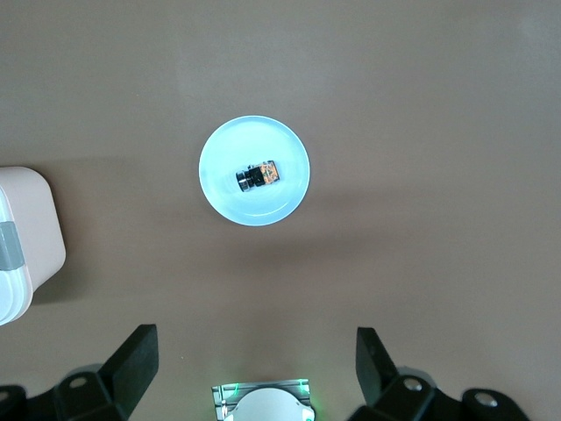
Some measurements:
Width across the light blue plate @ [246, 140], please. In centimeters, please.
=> Around 18.3 centimeters.
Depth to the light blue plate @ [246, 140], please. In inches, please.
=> Around 22.3 inches.
